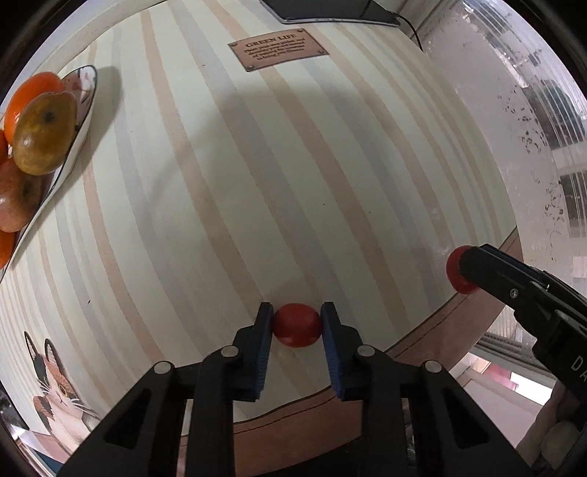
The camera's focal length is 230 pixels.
1. Not the pixel distance, the real one: how far is the striped tablecloth near (257, 184) from the small red tomato near (296, 325)?
[1] 82 millimetres
[2] 53 millimetres
1
2. Not the pixel distance, the real one: how far is the point at (329, 334) from the point at (395, 335)?
[1] 74 millimetres
[2] 10 millimetres
[3] 19 millimetres
[4] 38 millimetres
1
3. Not the pixel distance, the real one: how far is the point at (467, 203) from the point at (358, 72)?
[1] 357 millimetres
[2] 144 millimetres
[3] 227 millimetres
[4] 92 millimetres
2
4. Not the pixel distance, the real one: how far is the point at (357, 214) from the point at (369, 105)?
[1] 89 millimetres
[2] 44 millimetres
1
5. Which one is more in the foreground, the small red tomato near (296, 325) or the point at (358, 72)?
[1] the small red tomato near (296, 325)
[2] the point at (358, 72)
1
